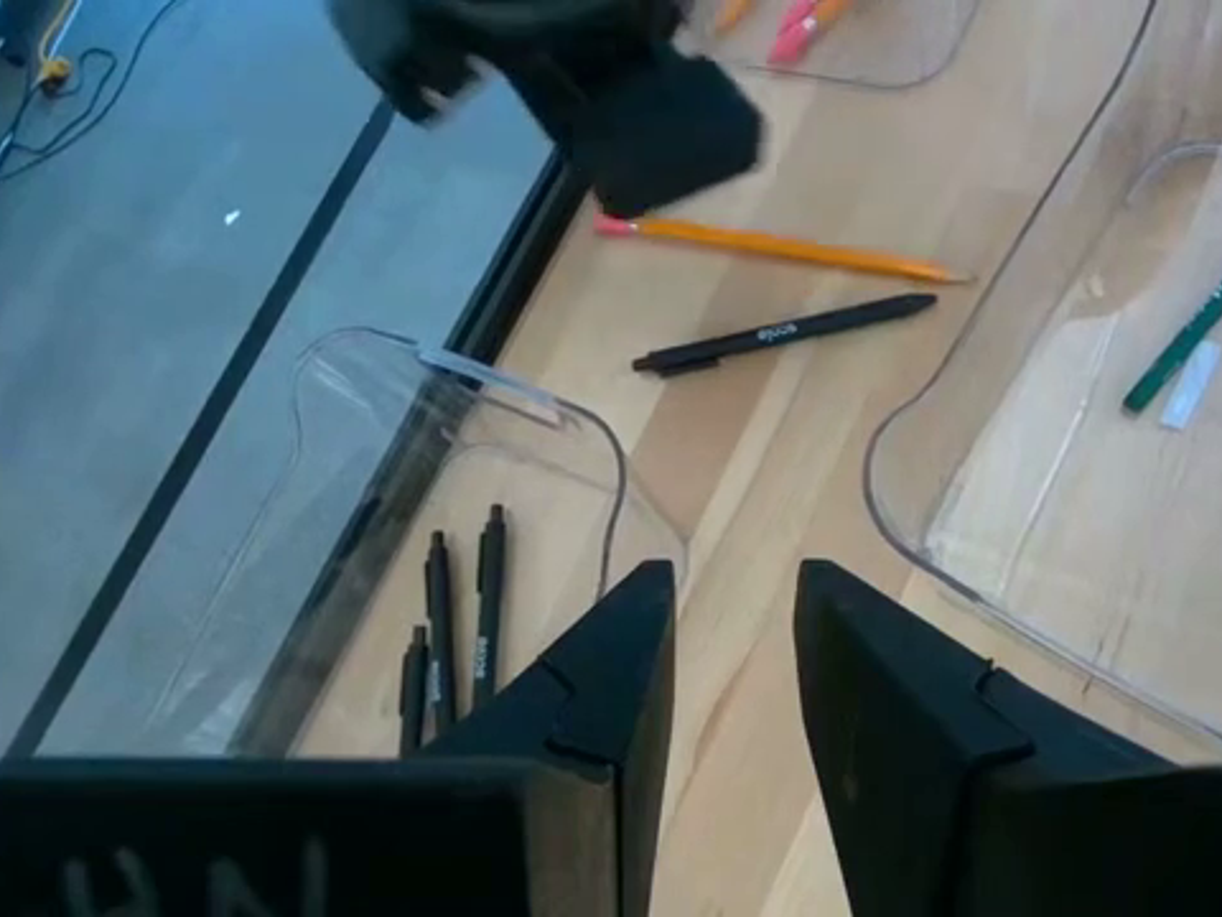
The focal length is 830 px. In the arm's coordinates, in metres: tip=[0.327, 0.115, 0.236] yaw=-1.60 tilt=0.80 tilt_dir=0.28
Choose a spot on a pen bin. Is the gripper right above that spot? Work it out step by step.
Pen bin: pixel (388, 546)
Going straight down, the gripper lands at: (879, 751)
Gap right in the picture ≈ -0.239 m
Gap up in the picture ≈ 0.106 m
Picture right, in the arm's axes = (cos(yaw), sin(yaw)) = (cos(-1.60), sin(-1.60)) = (-0.029, -1.000)
Picture up, in the arm's axes = (-sin(yaw), cos(yaw)) = (1.000, -0.029)
Move = gap right * picture right + gap up * picture up = -0.239 * (-0.029, -1.000) + 0.106 * (1.000, -0.029) = (0.113, 0.236) m
Target = tip + move = (0.327, 0.115) + (0.113, 0.236) = (0.440, 0.351) m
Distance to move = sqrt(0.113^2 + 0.236^2) = 0.262 m
Lined up (within 0.02 m)? 0.262 >= 0.02, so no
